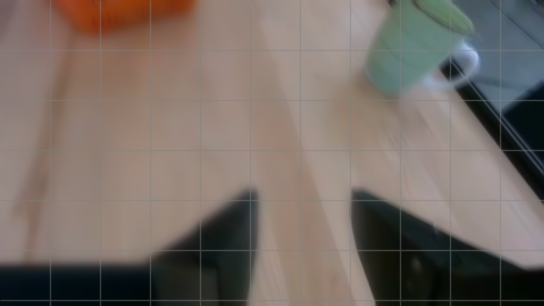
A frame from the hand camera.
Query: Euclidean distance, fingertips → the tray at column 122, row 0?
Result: 10.1 in
